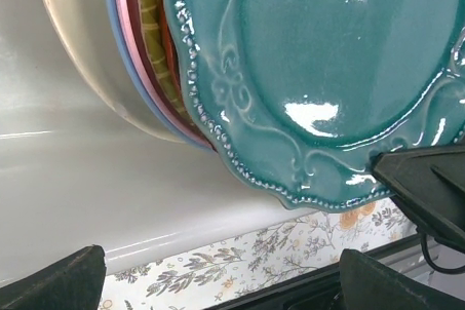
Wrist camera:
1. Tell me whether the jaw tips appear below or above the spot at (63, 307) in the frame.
Above
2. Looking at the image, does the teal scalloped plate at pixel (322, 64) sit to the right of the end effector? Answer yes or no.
Yes
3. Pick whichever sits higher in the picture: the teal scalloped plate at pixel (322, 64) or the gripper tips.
The teal scalloped plate at pixel (322, 64)
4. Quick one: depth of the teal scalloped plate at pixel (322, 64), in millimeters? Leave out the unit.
211
